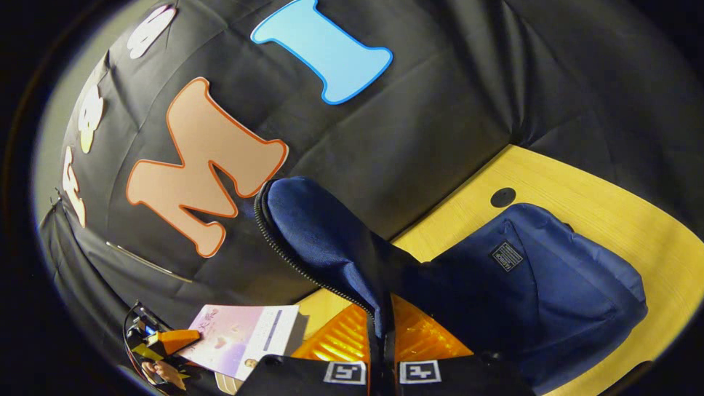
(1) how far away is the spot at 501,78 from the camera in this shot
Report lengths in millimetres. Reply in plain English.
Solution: It's roughly 377 millimeters from the lens.
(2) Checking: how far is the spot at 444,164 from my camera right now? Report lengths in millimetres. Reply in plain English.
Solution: About 473 millimeters from the camera.
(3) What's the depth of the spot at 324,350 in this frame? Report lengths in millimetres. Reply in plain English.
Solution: About 80 millimeters from the camera.
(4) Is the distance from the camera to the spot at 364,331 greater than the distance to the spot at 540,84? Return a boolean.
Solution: False
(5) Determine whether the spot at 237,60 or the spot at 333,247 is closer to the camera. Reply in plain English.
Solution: the spot at 333,247
